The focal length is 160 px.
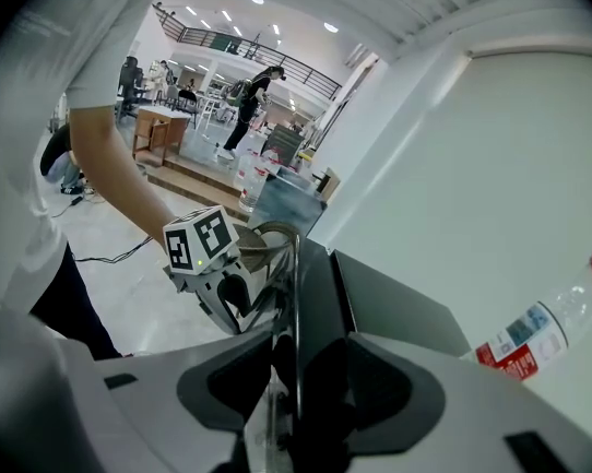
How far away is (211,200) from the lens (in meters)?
1.858

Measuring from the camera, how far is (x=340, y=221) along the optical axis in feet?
4.509

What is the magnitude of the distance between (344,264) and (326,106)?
22.665ft

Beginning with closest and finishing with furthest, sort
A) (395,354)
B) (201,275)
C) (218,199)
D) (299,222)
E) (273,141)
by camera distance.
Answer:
(395,354), (201,275), (299,222), (218,199), (273,141)

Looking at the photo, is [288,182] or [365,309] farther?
[288,182]

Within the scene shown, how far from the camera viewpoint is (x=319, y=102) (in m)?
5.062

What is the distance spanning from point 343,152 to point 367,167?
1.955 ft

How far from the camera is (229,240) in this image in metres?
0.241

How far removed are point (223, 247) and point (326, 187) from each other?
4.420ft

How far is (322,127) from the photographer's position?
4964 mm

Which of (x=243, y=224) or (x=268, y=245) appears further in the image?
(x=243, y=224)

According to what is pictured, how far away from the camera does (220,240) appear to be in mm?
224

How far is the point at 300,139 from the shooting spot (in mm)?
2436

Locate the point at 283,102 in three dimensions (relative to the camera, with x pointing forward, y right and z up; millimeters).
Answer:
(4993, -506, 4712)

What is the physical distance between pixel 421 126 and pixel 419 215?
76.4cm

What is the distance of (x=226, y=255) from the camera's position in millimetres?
240

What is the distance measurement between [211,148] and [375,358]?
357.6 centimetres

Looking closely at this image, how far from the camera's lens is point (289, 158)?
2.528 meters

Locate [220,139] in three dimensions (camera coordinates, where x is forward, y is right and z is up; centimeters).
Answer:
(331.6, -170.7, 219.1)

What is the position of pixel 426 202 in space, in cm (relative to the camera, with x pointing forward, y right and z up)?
(69.3, 65.9, 18.9)

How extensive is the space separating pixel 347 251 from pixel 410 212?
20.96 inches

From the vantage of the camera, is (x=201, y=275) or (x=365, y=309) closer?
(x=365, y=309)

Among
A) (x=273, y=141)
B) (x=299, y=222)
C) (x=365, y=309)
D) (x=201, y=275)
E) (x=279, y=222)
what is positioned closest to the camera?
(x=365, y=309)
